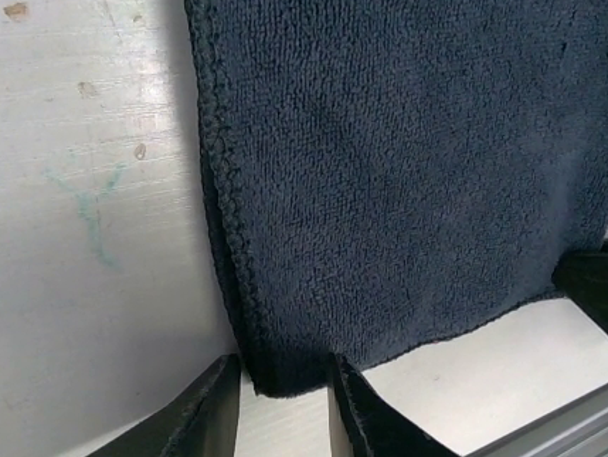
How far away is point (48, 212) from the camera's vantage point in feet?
0.361

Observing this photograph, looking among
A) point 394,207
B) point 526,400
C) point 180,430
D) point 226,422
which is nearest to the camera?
point 180,430

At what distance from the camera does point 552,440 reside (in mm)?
268

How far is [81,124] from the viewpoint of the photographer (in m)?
0.106

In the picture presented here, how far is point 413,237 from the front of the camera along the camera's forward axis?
0.508 ft

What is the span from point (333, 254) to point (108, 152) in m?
0.060

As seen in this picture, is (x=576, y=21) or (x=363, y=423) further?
(x=576, y=21)

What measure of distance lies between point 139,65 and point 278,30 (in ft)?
0.092

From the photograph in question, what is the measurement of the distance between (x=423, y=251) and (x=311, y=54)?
0.223ft

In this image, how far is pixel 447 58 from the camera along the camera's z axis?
0.136m

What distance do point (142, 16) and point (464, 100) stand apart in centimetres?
8.1

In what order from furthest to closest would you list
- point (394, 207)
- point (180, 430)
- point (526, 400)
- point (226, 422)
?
point (526, 400) > point (394, 207) > point (226, 422) > point (180, 430)

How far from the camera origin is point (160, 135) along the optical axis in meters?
0.115

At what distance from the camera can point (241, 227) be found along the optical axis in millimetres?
127

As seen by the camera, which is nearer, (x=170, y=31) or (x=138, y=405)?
(x=170, y=31)

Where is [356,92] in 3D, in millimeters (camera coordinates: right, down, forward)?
(12, -30, 127)

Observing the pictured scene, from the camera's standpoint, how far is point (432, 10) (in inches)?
5.06

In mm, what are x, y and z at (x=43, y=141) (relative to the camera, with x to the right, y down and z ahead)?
(-48, -16, 104)

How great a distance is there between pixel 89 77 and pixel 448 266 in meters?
0.112

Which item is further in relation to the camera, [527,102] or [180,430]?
[527,102]

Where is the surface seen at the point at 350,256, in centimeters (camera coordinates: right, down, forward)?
(1.2, 0.7, 14.6)

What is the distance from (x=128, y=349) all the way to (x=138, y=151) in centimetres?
4.9

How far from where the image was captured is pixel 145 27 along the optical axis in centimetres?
10.5
